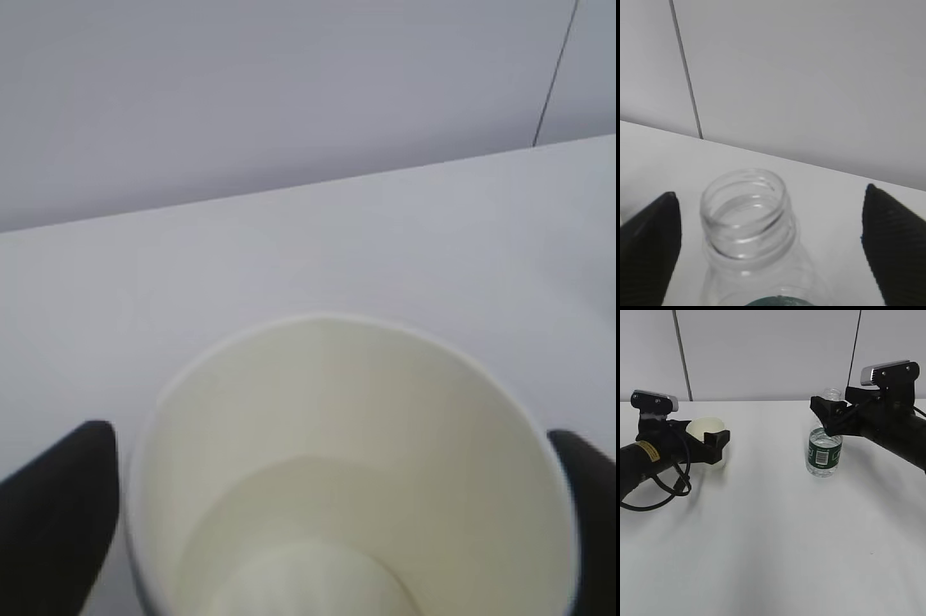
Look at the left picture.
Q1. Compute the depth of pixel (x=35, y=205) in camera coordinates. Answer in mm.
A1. 308mm

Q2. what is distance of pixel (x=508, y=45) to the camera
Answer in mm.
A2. 383mm

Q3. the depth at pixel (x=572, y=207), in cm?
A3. 36cm

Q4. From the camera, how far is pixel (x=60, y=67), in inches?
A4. 11in

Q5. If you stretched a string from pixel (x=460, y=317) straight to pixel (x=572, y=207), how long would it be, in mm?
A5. 140mm

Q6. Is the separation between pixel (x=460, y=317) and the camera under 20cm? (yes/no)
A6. No

